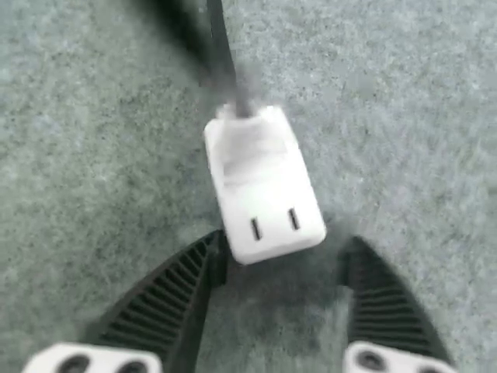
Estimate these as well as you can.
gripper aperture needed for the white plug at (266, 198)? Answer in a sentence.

Measured across, the white plug at (266, 198) comes to 3.0 cm.

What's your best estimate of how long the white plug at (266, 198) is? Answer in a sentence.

The maximum extent of the white plug at (266, 198) is roughly 4.4 cm.

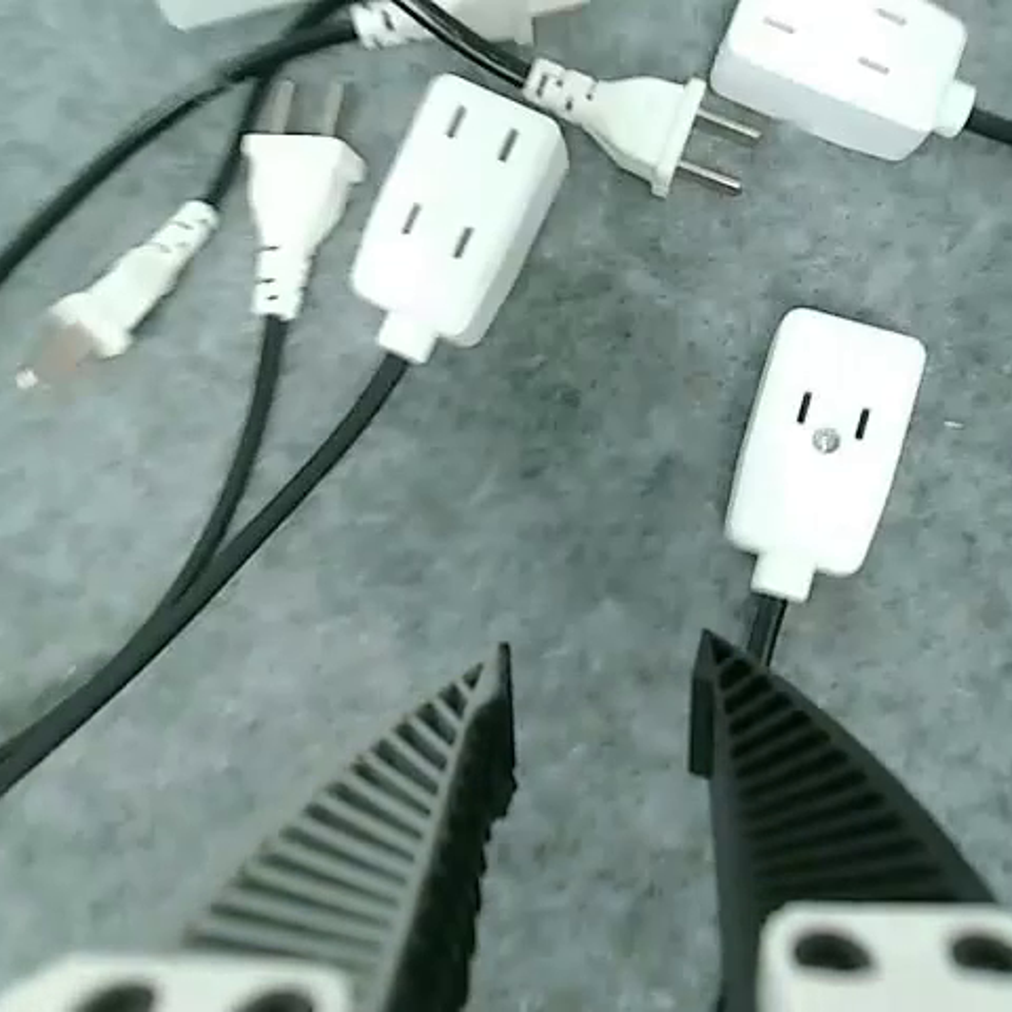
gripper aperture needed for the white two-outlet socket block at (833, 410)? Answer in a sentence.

Measured across, the white two-outlet socket block at (833, 410) comes to 3.0 cm.

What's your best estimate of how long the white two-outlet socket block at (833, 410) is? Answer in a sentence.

The maximum extent of the white two-outlet socket block at (833, 410) is roughly 5.6 cm.

